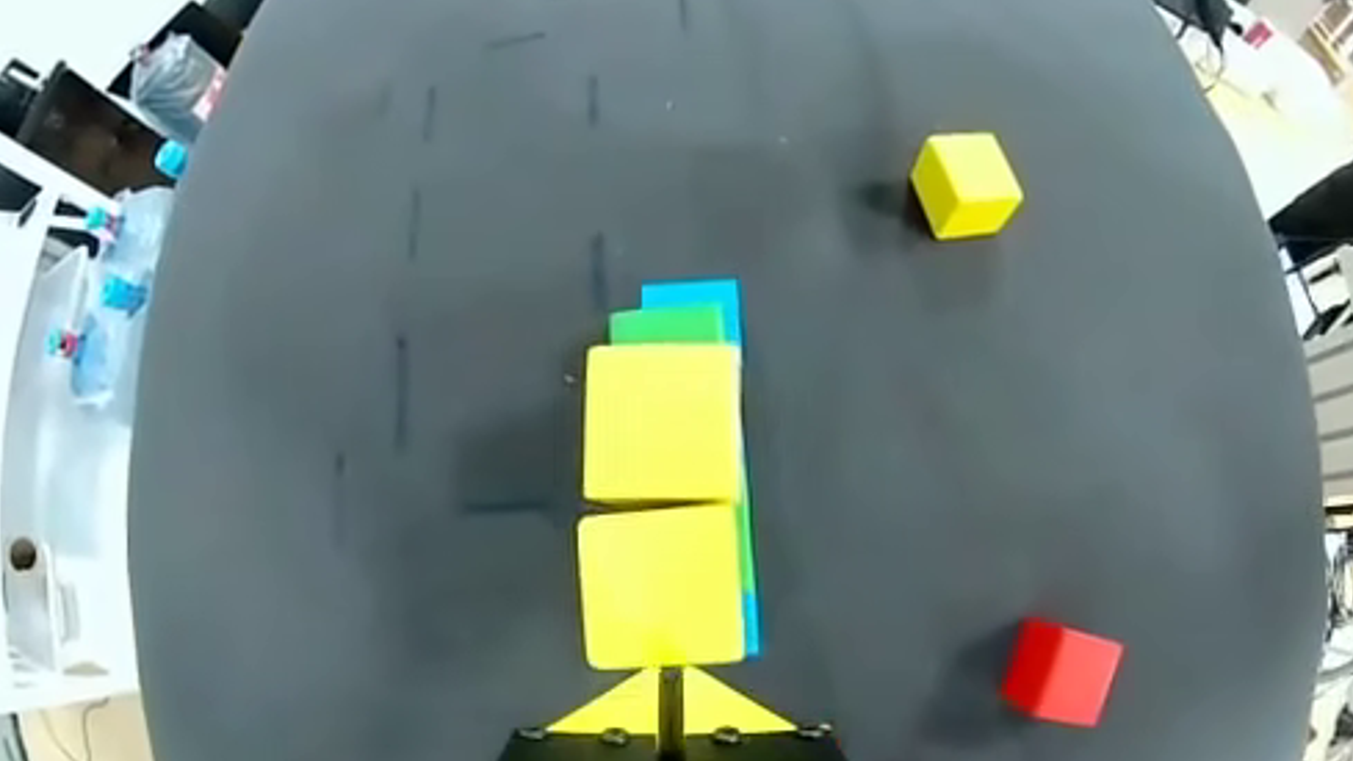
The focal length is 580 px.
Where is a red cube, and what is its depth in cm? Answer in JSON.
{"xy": [1063, 668], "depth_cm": 14.9}
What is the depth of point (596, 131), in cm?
22.4
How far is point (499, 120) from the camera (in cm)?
23.1
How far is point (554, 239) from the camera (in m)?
0.219
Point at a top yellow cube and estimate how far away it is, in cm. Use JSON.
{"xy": [662, 399], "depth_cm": 11.3}
